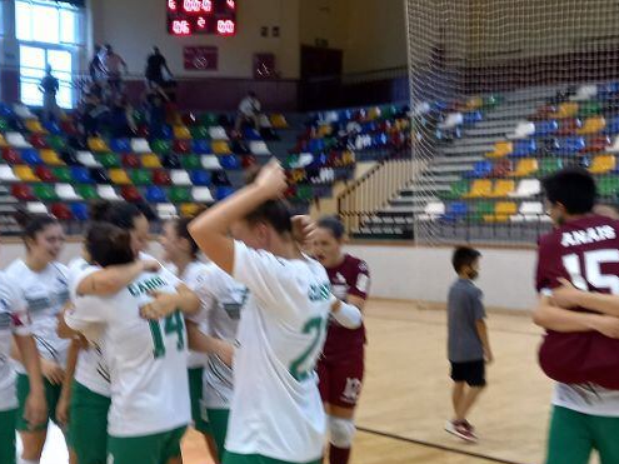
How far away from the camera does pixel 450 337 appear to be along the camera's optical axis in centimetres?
721

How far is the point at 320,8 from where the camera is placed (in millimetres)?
26716

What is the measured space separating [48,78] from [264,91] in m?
6.04

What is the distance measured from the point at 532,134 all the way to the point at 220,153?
8834 mm

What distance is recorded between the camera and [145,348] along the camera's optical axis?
363 centimetres

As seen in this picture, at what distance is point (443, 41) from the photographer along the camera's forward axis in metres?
17.2

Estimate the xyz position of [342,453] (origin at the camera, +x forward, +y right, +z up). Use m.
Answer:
(5.29, 0.18, -1.26)

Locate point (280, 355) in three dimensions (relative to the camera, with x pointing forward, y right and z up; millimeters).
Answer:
(2898, -91, -386)

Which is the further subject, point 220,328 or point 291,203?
point 291,203

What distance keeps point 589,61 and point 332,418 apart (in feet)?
48.0

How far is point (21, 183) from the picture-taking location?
2056cm

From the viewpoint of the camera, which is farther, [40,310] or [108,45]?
[108,45]

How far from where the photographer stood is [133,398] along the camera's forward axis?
3.57 metres

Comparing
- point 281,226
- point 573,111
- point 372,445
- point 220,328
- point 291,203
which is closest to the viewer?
point 281,226

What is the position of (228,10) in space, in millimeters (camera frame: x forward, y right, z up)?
(25330, -2193, 5850)

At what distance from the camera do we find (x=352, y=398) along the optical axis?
5.21 meters

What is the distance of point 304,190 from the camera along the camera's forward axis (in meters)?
23.1

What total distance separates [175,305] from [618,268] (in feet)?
5.51

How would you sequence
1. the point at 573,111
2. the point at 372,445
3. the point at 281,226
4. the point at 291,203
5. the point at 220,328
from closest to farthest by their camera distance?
the point at 281,226, the point at 220,328, the point at 372,445, the point at 573,111, the point at 291,203

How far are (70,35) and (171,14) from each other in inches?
121

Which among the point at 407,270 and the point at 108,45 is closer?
the point at 407,270

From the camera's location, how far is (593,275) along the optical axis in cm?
364

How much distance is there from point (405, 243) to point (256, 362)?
51.0 ft
